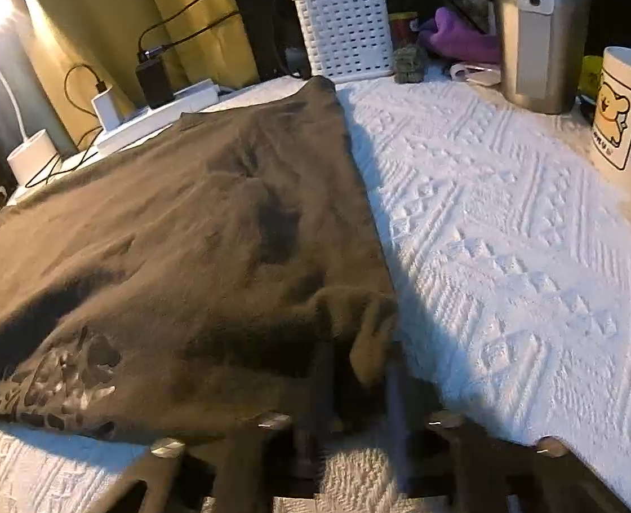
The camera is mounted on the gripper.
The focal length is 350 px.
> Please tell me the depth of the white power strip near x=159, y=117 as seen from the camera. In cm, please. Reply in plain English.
The distance from the camera to the white power strip near x=159, y=117 is 41.4cm.
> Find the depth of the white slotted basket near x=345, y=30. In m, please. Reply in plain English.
The camera is separated from the white slotted basket near x=345, y=30 by 0.319m.
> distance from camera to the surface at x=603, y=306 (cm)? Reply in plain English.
Seen from the camera, the surface at x=603, y=306 lies at a depth of 11.1cm.
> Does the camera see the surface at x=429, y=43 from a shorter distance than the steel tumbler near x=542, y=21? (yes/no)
No.
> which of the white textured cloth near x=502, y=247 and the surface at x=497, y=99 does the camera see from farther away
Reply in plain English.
Between the white textured cloth near x=502, y=247 and the surface at x=497, y=99, the one lying at greater depth is the surface at x=497, y=99.
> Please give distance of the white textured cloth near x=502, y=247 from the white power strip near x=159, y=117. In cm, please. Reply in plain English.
Measured in 3D, the distance from the white textured cloth near x=502, y=247 to the white power strip near x=159, y=117 is 44.4cm.
